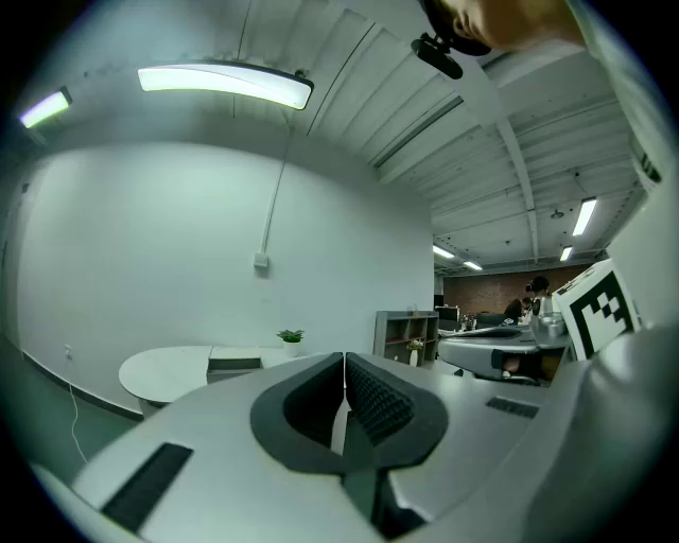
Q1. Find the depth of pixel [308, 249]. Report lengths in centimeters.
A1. Around 120.8 centimeters.

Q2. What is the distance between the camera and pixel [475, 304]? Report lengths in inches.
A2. The depth is 181.0 inches.

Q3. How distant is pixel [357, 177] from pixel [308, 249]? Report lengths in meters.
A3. Roughly 0.969 meters in a straight line.

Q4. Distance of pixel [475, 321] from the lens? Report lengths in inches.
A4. I'd estimate 124.5 inches.

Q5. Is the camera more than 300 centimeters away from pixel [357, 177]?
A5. No.

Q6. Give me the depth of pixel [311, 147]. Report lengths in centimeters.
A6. Approximately 129.5 centimeters.

